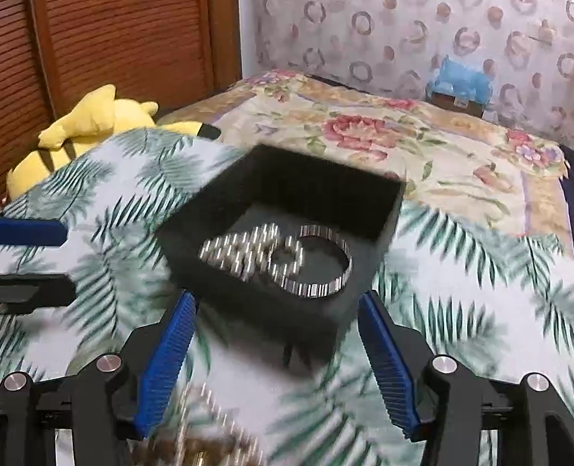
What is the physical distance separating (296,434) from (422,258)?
0.534 ft

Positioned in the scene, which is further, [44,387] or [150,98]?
[150,98]

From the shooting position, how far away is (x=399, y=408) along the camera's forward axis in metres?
0.072

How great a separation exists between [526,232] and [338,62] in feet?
5.514

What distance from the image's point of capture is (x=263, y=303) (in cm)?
18.1

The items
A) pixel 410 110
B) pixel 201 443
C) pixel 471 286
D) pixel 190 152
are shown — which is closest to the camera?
pixel 201 443

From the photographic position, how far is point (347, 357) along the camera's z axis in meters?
0.196

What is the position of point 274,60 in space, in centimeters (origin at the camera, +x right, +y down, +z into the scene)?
(-8.4, -120.1, 213.9)

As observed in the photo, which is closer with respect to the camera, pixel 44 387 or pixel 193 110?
pixel 44 387

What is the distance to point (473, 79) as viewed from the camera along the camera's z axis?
5.074 ft

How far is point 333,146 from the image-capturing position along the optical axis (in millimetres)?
984

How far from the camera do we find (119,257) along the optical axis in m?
0.261

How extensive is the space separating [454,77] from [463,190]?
3.923ft

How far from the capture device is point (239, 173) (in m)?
0.265

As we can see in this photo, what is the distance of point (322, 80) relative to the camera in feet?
4.549

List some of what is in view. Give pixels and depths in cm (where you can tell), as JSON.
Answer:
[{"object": "slatted wardrobe door", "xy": [5, 9]}, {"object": "box", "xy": [322, 201], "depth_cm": 27.2}, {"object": "brown beads", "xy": [200, 449], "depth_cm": 14.8}, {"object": "silver bracelets", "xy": [279, 261]}]

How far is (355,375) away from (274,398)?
0.163 ft

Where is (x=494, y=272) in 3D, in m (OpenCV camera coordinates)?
(0.168, 0.034, 0.235)
